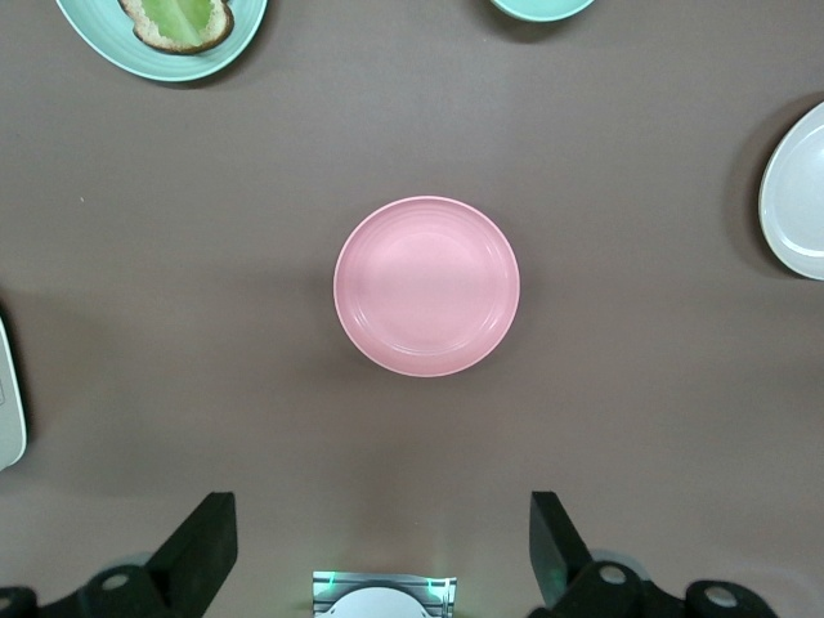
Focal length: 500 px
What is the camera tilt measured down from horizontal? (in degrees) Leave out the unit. 74
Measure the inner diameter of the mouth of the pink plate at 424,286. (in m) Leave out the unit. 0.19
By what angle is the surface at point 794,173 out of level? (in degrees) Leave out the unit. 4
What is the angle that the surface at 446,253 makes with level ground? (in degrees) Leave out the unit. 1
